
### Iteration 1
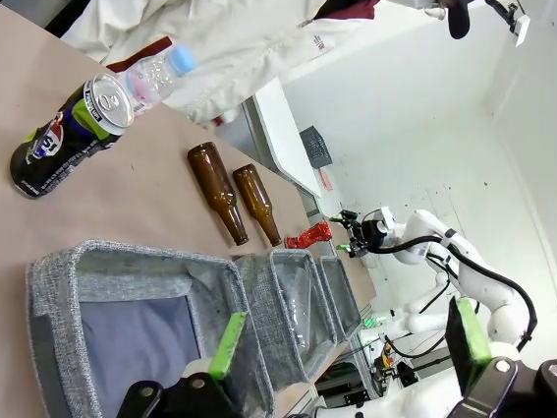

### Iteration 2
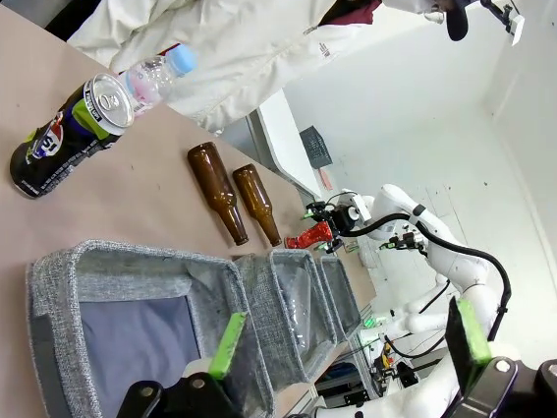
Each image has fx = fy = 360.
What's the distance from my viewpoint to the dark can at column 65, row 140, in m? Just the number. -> 0.26
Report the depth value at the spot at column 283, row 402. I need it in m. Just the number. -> 0.59
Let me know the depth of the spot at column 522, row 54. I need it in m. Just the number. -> 2.01
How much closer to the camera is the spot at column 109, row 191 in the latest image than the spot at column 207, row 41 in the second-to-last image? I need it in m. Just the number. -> 0.25
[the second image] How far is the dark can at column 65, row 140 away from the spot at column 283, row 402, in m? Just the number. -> 0.56
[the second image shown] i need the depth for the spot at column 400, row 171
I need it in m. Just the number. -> 3.54
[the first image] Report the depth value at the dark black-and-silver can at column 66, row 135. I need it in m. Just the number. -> 0.26
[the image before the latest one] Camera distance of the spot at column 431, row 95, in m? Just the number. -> 2.86
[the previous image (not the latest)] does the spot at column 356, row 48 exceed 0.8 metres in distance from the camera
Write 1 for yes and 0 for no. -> 1
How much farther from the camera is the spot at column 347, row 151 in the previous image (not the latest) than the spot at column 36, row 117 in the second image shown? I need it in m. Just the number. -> 3.36
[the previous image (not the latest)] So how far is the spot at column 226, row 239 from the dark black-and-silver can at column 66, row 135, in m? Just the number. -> 0.42
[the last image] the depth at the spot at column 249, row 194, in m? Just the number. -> 0.77
